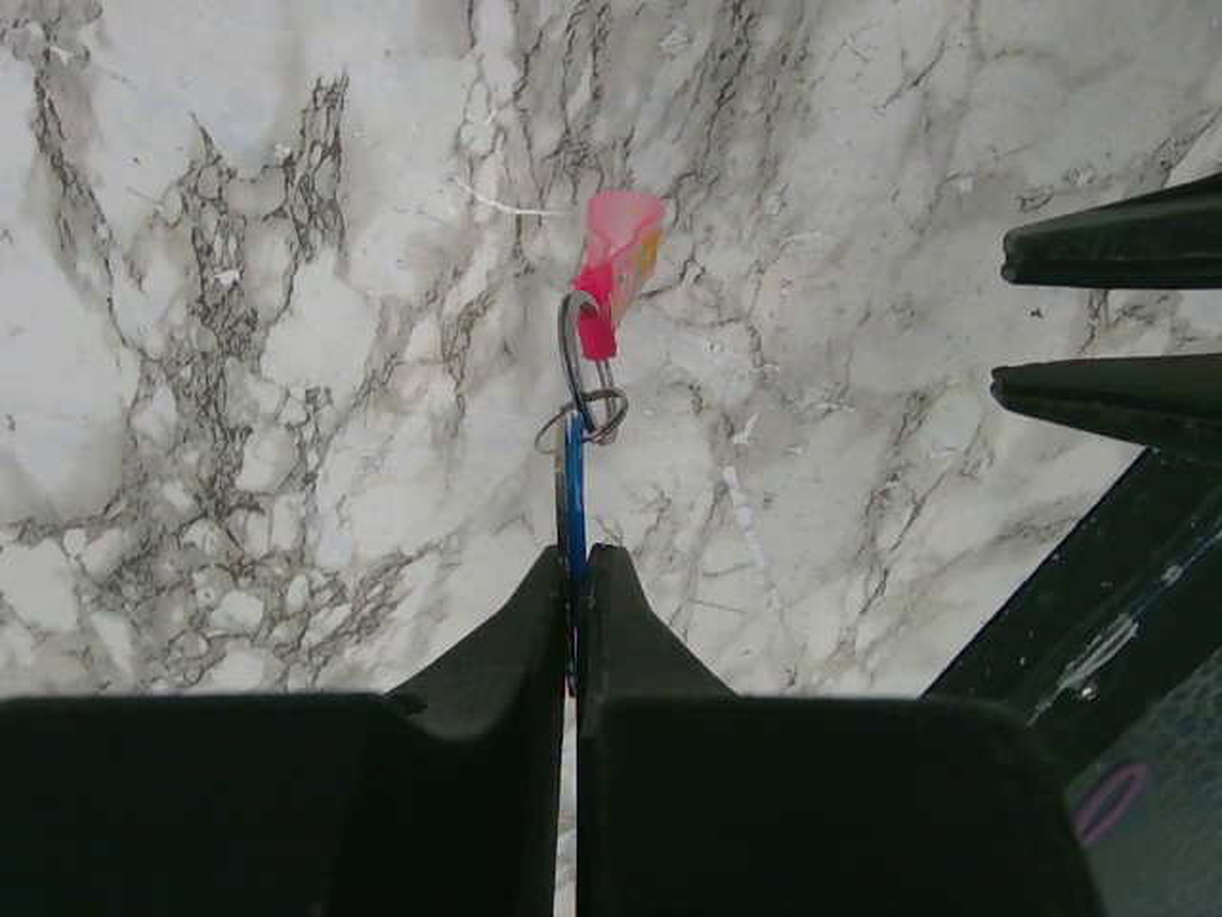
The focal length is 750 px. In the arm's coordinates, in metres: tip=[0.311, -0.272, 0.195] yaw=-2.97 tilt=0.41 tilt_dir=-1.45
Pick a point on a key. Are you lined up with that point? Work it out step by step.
Key: at (575, 488)
Where the gripper would land: (585, 319)
Offset right in the image: about 0.000 m
Offset up in the image: about 0.021 m (measured parallel to the ground, though from here the point appears below the landing spot)
Image right, in the arm's axes = (cos(yaw), sin(yaw)) = (cos(-2.97), sin(-2.97)) = (-0.985, -0.171)
Image up, in the arm's axes = (-sin(yaw), cos(yaw)) = (0.171, -0.985)
Move = offset right * image right + offset up * image up = 0.000 * (-0.985, -0.171) + 0.021 * (0.171, -0.985) = (0.004, -0.021) m
Target = tip + move = (0.311, -0.272) + (0.004, -0.021) = (0.315, -0.293) m
Distance to move = sqrt(0.004^2 + (-0.021)^2) = 0.021 m
Lined up (within 0.02 m)? 0.021 >= 0.02, so no
